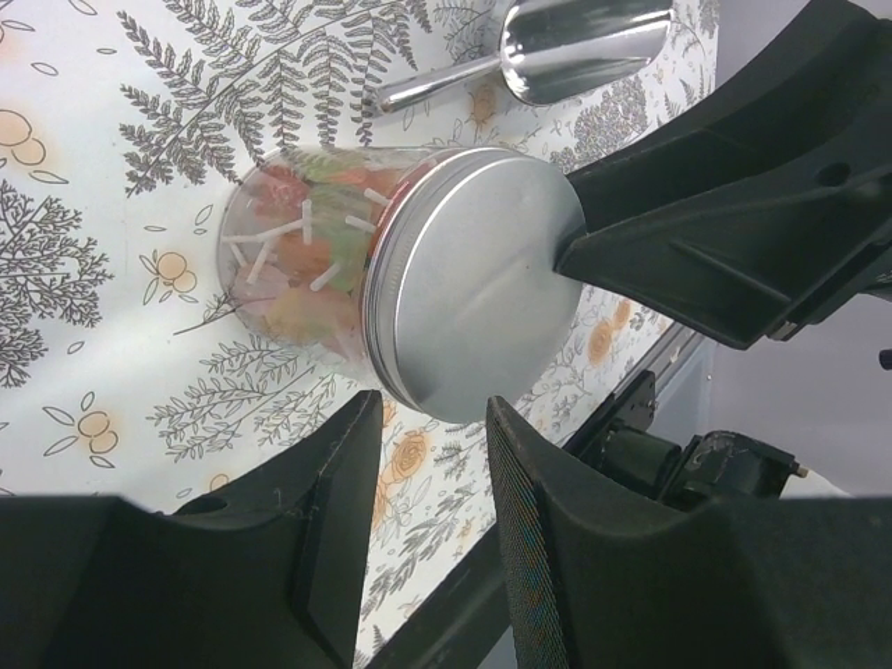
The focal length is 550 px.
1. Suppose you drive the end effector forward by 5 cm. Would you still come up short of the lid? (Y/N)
N
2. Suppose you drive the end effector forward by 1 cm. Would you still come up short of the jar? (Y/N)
Y
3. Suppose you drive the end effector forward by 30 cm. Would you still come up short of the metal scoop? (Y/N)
N
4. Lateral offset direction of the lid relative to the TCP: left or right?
right
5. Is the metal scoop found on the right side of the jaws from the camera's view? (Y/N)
Y
